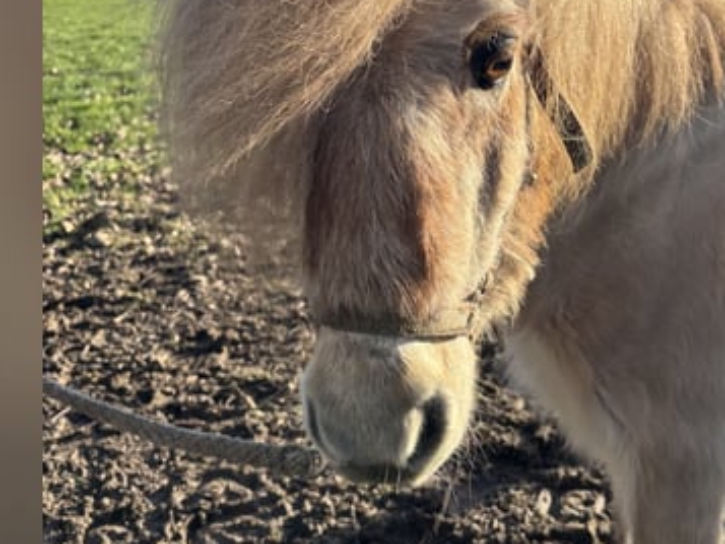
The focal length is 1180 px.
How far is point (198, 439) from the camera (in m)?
0.968
